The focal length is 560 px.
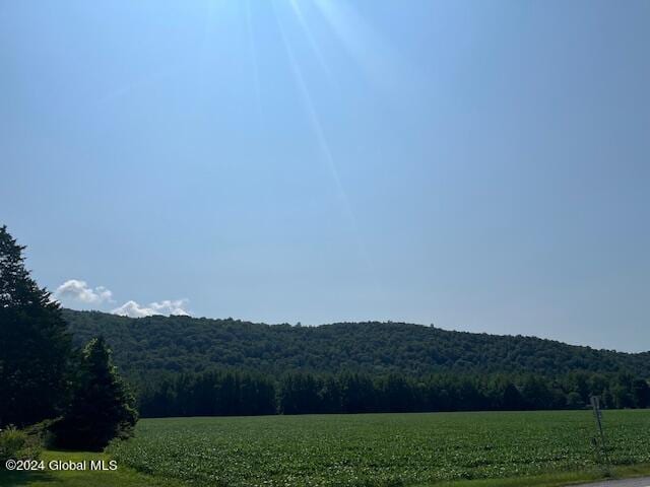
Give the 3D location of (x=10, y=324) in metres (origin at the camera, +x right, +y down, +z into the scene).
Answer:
(-14.20, 3.65, 25.16)

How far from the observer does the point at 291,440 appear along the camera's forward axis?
41.4m

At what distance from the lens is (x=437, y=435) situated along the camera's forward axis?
43.8m

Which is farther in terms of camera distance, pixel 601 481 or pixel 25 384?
pixel 25 384

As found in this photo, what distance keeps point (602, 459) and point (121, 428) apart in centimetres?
2990

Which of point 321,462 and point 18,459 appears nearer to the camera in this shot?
point 18,459

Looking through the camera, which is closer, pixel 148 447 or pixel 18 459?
pixel 18 459

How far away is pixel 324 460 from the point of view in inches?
1125

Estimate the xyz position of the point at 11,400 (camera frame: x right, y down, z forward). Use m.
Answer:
(-14.05, 7.04, 24.97)

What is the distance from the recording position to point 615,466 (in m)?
23.8

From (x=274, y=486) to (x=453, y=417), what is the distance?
63292 millimetres

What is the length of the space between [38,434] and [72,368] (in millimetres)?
4564

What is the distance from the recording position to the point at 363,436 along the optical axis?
1758 inches

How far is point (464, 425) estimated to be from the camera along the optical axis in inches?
2276

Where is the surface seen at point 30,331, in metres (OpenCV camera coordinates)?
(-13.38, 4.00, 25.33)

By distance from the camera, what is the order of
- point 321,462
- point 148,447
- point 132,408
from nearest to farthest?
point 321,462, point 148,447, point 132,408

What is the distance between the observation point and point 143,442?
3922 centimetres

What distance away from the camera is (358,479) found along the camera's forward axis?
2162cm

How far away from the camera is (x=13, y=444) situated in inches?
854

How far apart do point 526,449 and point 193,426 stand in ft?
148

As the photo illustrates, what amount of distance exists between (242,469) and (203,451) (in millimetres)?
8817

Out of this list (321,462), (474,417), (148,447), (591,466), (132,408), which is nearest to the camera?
(591,466)

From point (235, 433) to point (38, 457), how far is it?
30.2 metres
